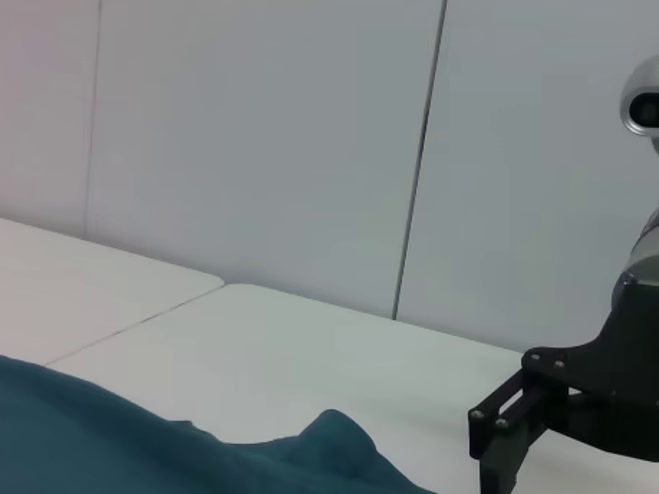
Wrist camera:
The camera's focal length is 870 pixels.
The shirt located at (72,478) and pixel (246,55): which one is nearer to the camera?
The shirt located at (72,478)

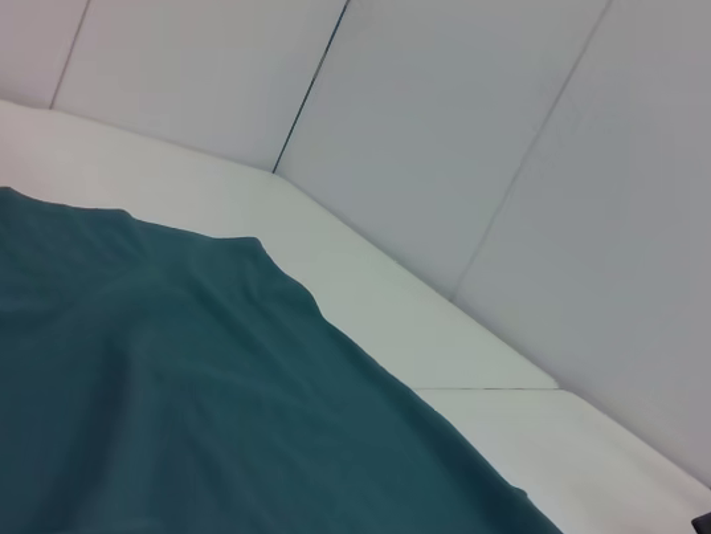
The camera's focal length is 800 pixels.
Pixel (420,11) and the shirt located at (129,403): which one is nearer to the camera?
The shirt located at (129,403)

